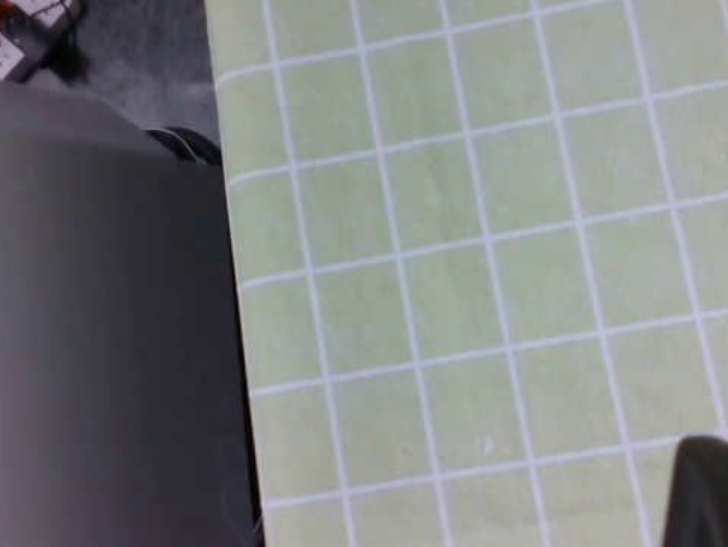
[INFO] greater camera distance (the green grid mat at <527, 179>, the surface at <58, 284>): The surface at <58, 284>
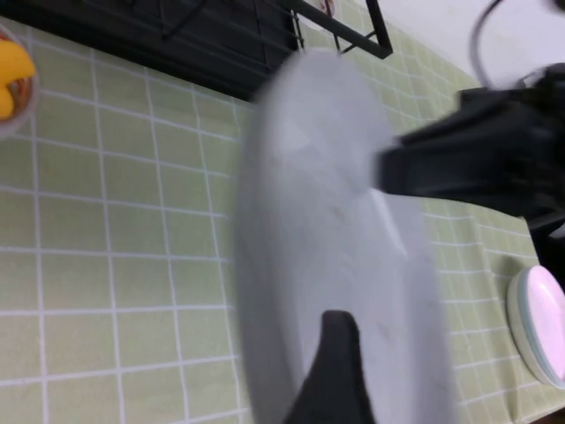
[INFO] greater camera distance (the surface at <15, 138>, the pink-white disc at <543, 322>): The pink-white disc at <543, 322>
